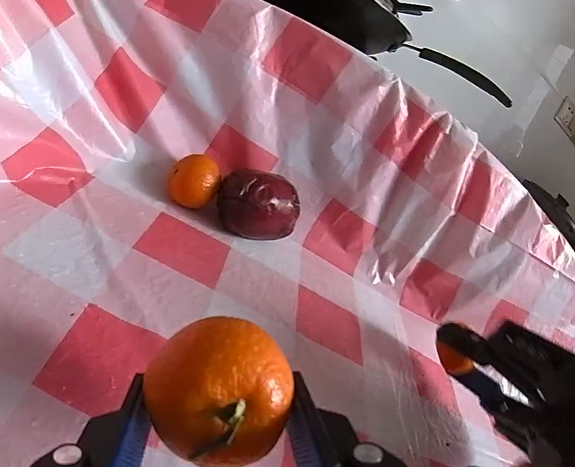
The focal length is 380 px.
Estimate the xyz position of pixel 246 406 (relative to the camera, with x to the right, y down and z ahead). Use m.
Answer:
(-0.009, 0.042, 0.085)

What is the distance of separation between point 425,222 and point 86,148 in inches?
11.32

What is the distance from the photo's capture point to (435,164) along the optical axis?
305 mm

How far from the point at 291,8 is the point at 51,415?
0.579 meters

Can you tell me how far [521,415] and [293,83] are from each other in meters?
0.308

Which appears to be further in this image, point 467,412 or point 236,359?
point 467,412

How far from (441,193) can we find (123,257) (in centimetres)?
26.2

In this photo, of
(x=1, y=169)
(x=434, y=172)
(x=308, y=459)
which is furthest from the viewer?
(x=434, y=172)

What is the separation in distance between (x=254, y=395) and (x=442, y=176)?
10.96 inches

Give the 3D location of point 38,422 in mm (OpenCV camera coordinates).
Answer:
(-88, 66, 100)

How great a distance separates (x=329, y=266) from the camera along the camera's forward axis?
0.329 m

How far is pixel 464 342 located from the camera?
0.235 m

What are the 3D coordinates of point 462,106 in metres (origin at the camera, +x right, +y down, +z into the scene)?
(0.458, -0.336, 0.858)

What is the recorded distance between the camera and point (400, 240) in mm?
338

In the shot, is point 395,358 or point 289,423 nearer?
point 289,423

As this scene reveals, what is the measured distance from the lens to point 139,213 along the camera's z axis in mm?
240

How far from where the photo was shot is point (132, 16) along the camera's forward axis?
0.834 ft

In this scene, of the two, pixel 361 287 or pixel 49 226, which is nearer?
pixel 49 226

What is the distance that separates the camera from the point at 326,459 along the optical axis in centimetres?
7.3

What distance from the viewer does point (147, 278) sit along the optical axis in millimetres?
195

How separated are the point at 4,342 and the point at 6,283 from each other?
3.5 centimetres

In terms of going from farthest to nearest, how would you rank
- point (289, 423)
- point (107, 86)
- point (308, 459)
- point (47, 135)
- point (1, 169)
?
point (107, 86)
point (47, 135)
point (1, 169)
point (289, 423)
point (308, 459)

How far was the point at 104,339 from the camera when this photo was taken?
147mm
